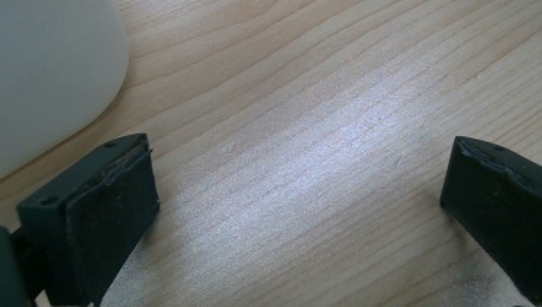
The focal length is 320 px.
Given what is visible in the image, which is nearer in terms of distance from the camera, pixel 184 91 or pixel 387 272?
pixel 387 272

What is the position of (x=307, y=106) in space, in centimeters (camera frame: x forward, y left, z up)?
(11.4, -1.3, 1.7)

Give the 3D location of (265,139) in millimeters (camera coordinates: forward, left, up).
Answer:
(109, 2, 5)

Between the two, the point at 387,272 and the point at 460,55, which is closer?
the point at 387,272

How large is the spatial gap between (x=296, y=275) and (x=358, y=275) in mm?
19

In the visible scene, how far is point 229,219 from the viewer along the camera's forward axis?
0.100m

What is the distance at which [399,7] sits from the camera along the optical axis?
0.132 m

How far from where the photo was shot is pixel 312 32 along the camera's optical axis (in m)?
0.127

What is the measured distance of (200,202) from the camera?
0.102 metres

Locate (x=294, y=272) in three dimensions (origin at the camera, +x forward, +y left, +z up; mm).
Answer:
(94, -7, -36)

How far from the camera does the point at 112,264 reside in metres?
0.070

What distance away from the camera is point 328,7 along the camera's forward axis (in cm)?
13.2

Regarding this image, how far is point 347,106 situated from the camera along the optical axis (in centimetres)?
11.4

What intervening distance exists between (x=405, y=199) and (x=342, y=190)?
0.067 ft

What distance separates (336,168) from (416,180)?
1.05 inches

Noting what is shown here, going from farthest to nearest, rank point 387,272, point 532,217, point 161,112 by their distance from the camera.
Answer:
point 161,112
point 387,272
point 532,217

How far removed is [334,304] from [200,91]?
84 mm

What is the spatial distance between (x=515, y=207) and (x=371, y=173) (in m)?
0.044

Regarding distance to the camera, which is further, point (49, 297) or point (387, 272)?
point (387, 272)

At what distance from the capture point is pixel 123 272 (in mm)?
94

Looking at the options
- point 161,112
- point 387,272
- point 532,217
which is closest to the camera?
point 532,217

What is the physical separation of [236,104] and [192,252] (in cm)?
5.3

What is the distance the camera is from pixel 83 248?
0.061 metres
